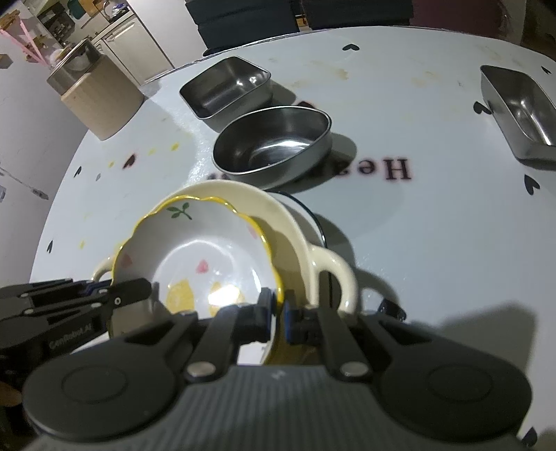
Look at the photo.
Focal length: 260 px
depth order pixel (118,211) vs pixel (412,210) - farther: pixel (118,211)
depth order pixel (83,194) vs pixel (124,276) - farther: pixel (83,194)
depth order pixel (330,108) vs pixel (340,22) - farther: pixel (340,22)
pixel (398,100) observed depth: 25.6 centimetres
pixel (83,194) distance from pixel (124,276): 35.1 centimetres
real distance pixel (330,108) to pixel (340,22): 68.2 centimetres
